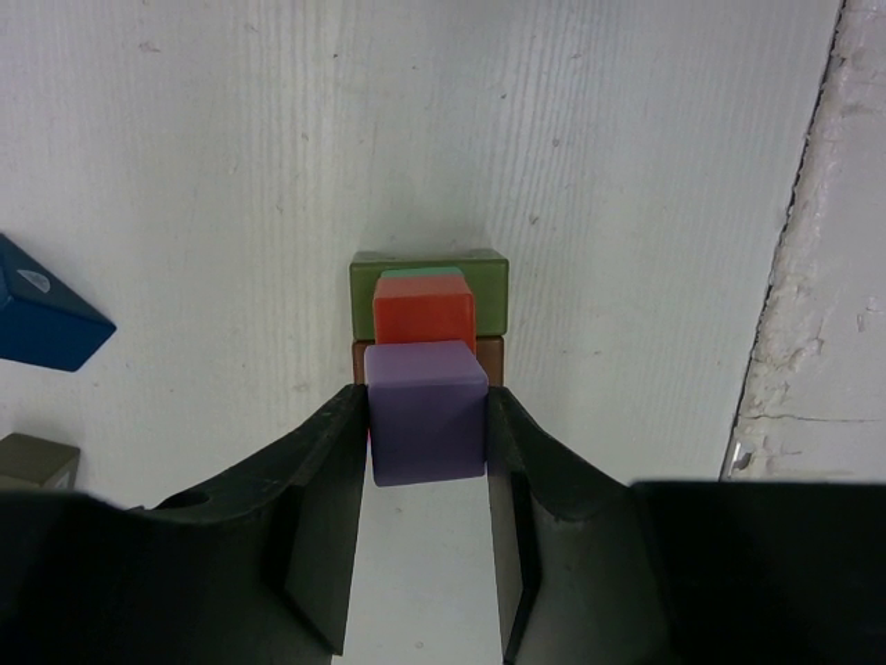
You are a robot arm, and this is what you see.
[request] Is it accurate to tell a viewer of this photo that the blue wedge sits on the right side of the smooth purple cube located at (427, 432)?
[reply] no
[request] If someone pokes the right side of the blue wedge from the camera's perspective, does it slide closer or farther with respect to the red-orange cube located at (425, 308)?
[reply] farther
